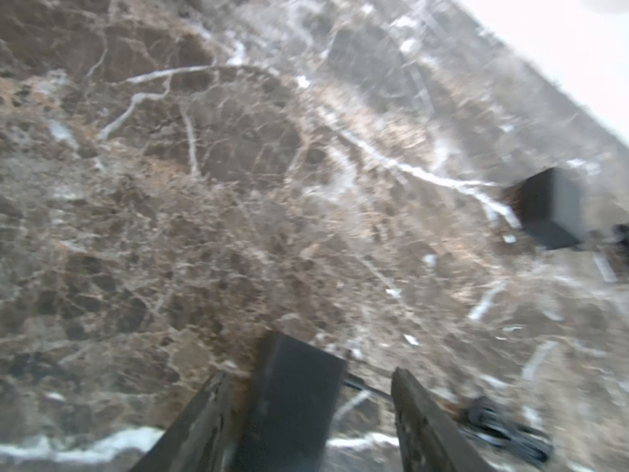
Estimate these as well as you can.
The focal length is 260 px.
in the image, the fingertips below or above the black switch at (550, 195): Below
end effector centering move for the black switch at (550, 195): Right: 18.2 centimeters / up: 2.5 centimeters
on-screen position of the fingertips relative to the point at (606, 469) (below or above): Above
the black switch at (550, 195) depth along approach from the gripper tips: 12.4 centimeters
